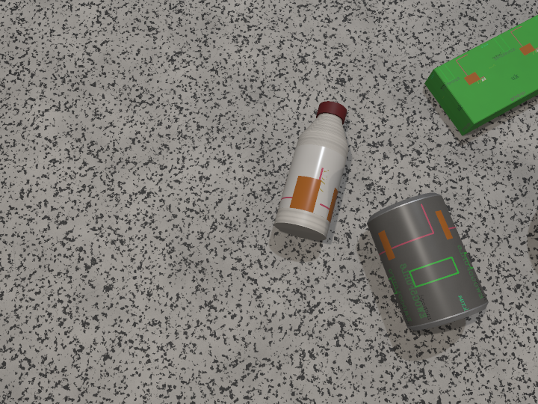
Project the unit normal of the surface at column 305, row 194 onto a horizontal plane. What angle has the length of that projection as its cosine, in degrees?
About 80°.
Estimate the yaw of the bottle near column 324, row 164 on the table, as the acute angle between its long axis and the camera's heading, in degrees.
About 16°.
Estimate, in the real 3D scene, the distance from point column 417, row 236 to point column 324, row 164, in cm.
About 11 cm.
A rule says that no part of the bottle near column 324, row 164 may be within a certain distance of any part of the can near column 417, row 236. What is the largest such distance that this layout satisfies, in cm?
About 3 cm.
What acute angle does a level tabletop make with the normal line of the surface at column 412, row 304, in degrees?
About 31°.
